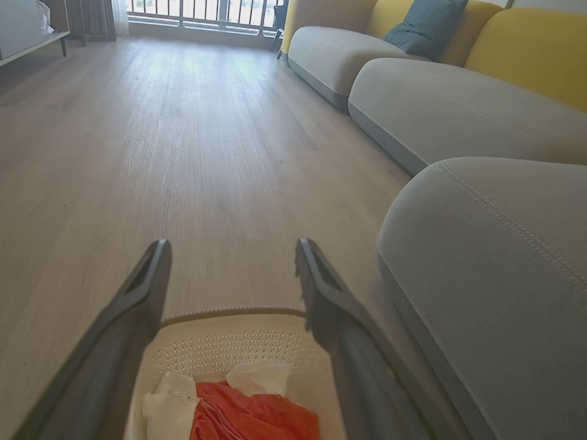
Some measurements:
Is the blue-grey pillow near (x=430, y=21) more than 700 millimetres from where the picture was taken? yes
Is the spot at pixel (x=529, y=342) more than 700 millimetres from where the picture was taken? no
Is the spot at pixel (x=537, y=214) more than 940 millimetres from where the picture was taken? no
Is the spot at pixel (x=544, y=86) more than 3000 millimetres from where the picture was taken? no
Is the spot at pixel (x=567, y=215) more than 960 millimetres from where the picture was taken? no
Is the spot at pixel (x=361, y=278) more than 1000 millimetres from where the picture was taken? no
